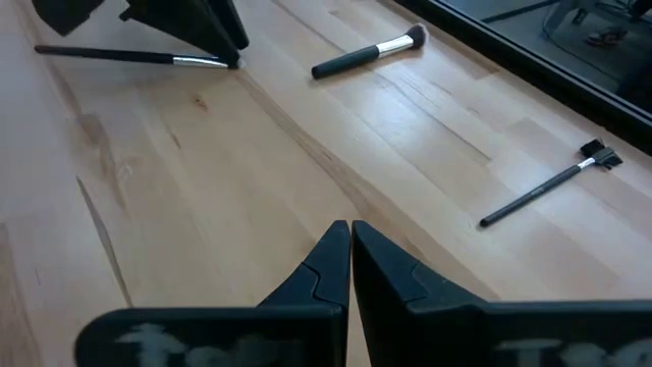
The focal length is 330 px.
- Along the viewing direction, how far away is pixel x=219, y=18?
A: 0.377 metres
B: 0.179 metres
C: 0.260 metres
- C
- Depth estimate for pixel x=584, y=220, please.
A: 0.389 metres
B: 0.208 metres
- B
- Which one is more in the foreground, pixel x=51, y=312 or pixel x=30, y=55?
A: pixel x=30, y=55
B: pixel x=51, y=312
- B
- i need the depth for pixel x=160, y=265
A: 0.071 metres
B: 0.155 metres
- B
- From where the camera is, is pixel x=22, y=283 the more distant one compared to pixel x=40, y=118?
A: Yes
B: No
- B
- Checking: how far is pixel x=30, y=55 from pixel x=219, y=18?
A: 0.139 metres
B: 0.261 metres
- A
